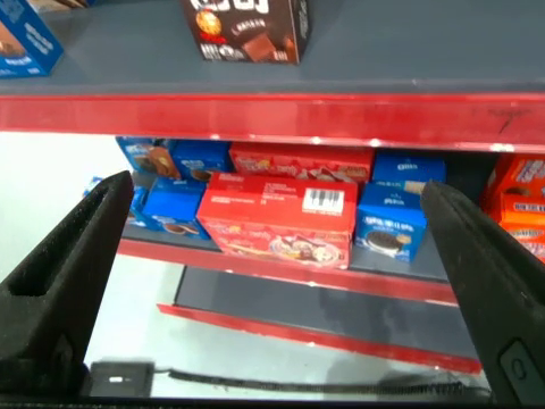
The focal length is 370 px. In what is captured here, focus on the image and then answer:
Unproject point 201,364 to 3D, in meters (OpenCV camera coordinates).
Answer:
(-0.222, 0.497, 1.134)

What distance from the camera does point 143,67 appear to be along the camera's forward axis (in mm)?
342

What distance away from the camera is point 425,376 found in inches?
40.07

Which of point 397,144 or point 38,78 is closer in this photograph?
point 397,144

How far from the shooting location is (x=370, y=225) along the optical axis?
58.5 cm

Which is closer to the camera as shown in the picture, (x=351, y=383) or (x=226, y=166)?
(x=226, y=166)

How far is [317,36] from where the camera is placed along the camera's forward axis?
0.317 m

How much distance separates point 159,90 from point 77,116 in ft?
0.337

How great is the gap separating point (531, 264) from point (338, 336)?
0.994 meters

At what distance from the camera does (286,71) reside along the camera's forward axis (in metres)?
0.304

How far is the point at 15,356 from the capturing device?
0.063 m

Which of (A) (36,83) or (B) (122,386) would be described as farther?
(B) (122,386)

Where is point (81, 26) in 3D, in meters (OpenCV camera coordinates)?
(-0.214, -0.199, 0.400)

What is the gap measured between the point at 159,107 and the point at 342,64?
16.2 cm

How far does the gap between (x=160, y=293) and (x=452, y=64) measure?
1.172m

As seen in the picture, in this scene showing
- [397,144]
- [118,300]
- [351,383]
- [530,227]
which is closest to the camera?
[397,144]

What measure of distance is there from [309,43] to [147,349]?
1143 millimetres

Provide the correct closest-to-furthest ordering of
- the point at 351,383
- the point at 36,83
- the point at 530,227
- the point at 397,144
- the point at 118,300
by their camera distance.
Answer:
the point at 397,144 → the point at 36,83 → the point at 530,227 → the point at 351,383 → the point at 118,300

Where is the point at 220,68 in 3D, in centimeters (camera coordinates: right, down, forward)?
(-4.5, -11.8, 32.1)

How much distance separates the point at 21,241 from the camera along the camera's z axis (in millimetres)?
1510

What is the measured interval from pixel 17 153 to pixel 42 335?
2086 mm

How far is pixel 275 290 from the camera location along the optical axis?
3.570ft

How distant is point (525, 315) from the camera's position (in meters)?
0.081
